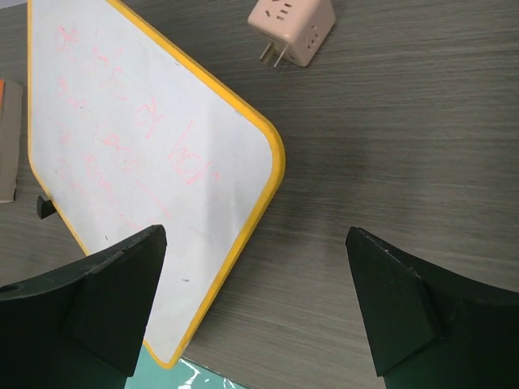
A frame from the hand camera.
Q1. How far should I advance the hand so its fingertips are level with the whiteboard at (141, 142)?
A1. Around 4.4 in forward.

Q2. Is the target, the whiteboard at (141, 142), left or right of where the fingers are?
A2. Left, as far as I can tell.

